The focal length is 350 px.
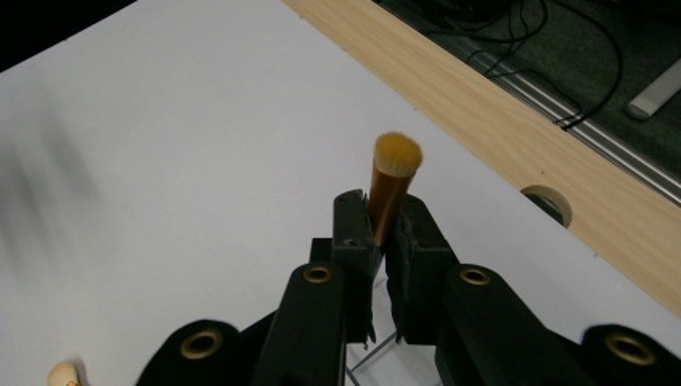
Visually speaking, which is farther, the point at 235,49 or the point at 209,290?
the point at 235,49

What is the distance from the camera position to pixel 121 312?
295mm

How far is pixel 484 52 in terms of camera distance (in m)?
1.332

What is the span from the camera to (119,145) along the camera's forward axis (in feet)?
1.243

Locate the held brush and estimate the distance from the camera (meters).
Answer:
(394, 180), 0.077 meters

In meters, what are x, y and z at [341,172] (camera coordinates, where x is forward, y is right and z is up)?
(0.329, 0.001, 0.019)

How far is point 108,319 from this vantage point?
29.4 cm

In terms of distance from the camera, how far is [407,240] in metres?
0.082

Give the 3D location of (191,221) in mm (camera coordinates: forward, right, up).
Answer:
(326, -138, -26)

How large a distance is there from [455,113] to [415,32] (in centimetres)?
13.3

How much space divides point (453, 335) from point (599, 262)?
274 millimetres

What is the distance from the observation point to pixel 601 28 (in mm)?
1313

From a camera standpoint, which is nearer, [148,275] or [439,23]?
[148,275]

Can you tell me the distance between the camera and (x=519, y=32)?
1.353 metres

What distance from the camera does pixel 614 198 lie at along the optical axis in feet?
1.037

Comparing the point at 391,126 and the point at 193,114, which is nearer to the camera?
the point at 391,126

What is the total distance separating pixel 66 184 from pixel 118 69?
0.526 feet

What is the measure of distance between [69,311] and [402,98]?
0.365 metres
